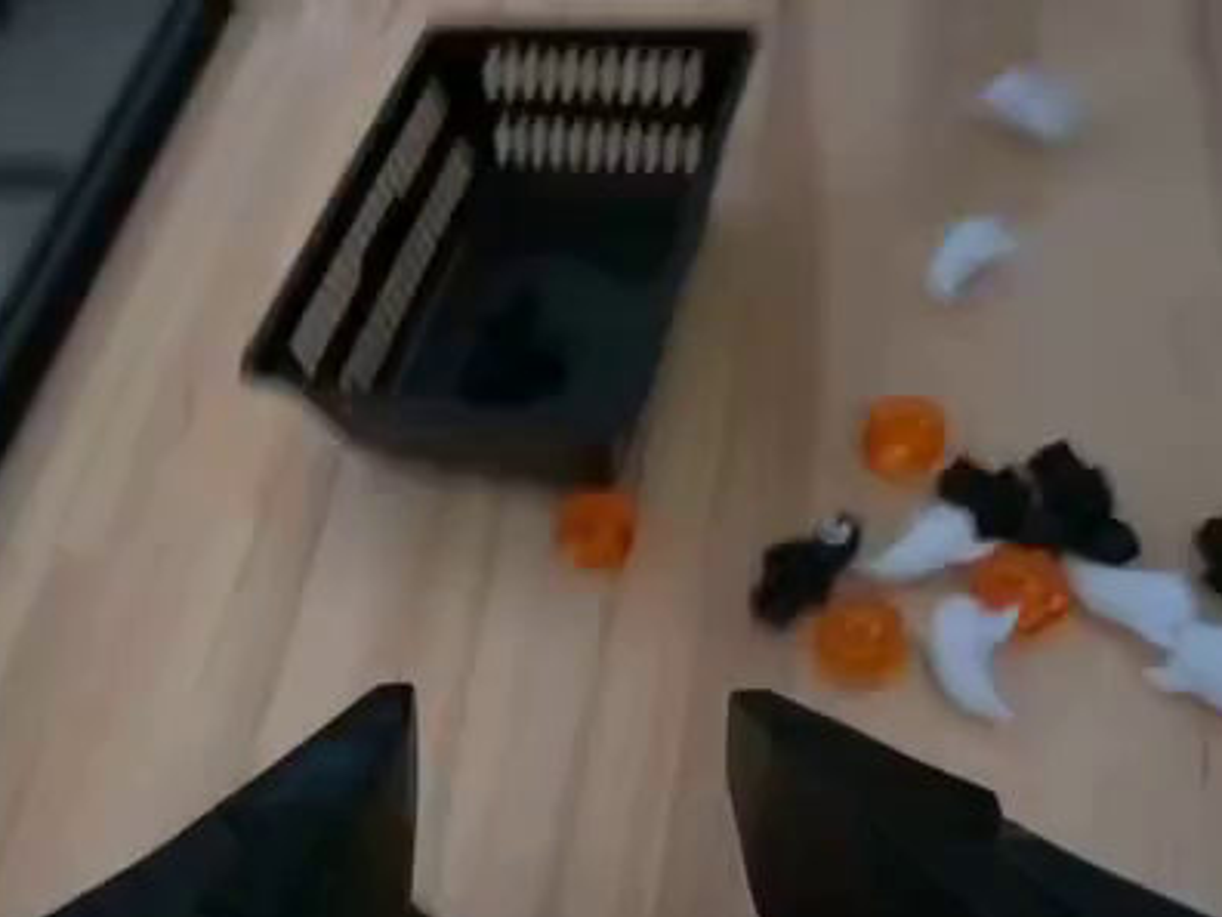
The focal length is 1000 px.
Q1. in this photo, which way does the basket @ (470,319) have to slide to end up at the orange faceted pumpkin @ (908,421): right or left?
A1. right

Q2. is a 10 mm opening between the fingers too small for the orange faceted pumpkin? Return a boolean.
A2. true

